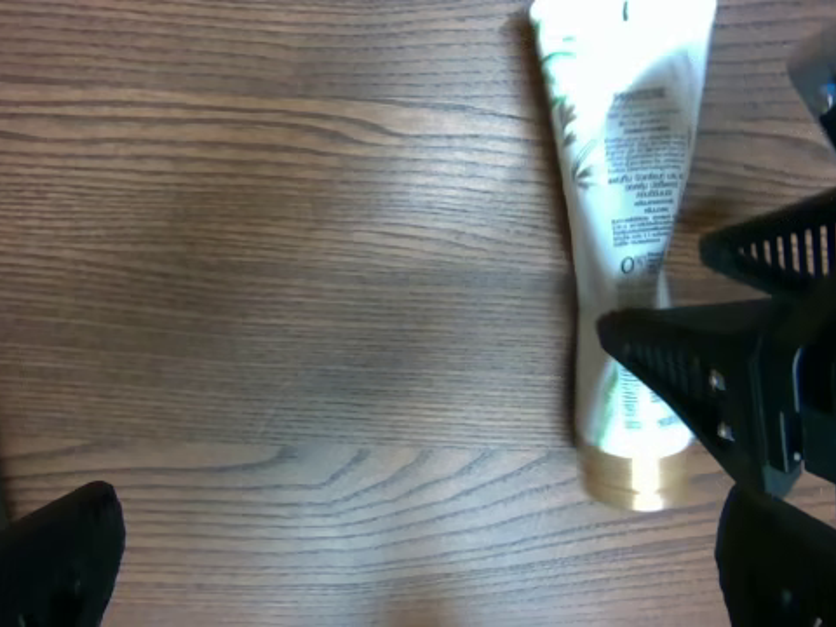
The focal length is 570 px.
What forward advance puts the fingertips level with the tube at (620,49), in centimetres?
17.4 cm
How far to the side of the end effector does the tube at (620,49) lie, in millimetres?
Right 82 mm
